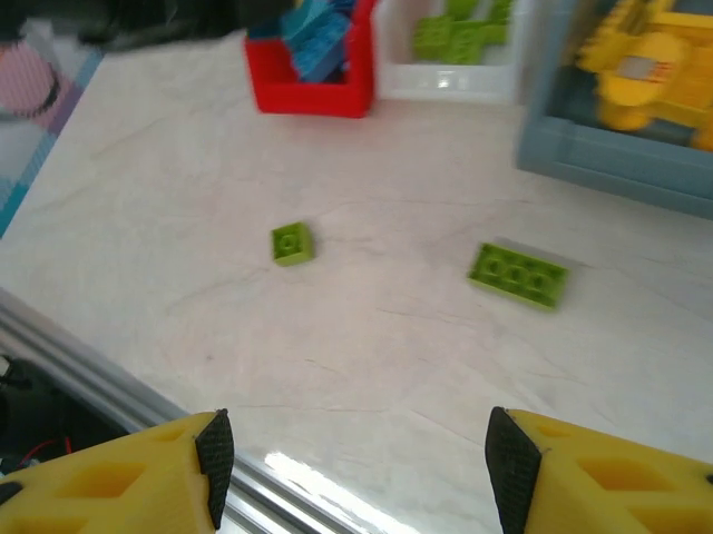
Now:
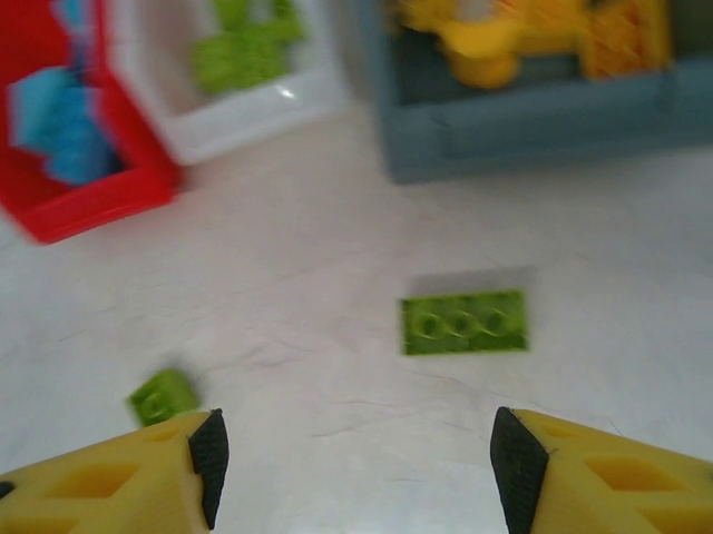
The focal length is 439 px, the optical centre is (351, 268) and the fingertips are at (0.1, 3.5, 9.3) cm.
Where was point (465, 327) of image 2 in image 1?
[518, 275]
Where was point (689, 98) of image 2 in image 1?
out of view
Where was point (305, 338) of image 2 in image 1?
[404, 245]
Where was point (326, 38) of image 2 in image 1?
[519, 52]
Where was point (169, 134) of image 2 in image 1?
[381, 72]
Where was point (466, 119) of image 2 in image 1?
[587, 139]
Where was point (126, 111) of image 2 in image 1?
[363, 46]
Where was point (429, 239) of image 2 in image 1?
[520, 215]
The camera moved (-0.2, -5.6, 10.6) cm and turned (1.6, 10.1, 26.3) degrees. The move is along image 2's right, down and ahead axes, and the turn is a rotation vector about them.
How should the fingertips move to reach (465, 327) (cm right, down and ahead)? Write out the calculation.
Match in image 1: (518, 275)
Lens distortion: small
Without the rotation = (518, 275) rotated by (-1.6, -10.1, -26.3) degrees = (426, 232)
Disparity in y = 232 - 327 = -95 px
Pixels from centre = 232 - 268 = -36 px
Depth = (focal length * move down - pixels from centre * move ahead) / disparity = (439 * (-5.6) - (-36) * 10.6) / (-95) = (-2458.4 - (-381.6)) / (-95) = -2076.8 / (-95) = 21.9 cm
Right of the camera = (x - centre x) * depth / focal length = (465 - 351) * 21.9 / 439 = 5.7 cm
Down from the camera = (y - centre y) * depth / focal length = (327 - 268) * 21.9 / 439 = 2.9 cm
Offset = (right, down, depth) - fingertips = (5.7, 2.9, 21.9) - (0.1, 3.5, 9.3) = (5.6, -0.6, 12.6) cm
Between the fingers? no
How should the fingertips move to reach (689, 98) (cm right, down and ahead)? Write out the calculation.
Match in image 1: out of view, so can't triangulate
Estimated depth ≈ 17.9 cm
Right of the camera = (x - centre x) * depth / focal length = (689 - 351) * 17.9 / 439 = 13.8 cm
Down from the camera = (y - centre y) * depth / focal length = (98 - 268) * 17.9 / 439 = -6.9 cm
Offset = (right, down, depth) - fingertips = (13.8, -6.9, 17.9) - (0.1, 3.5, 9.3) = (13.7, -10.4, 8.6) cm
Between the fingers? no
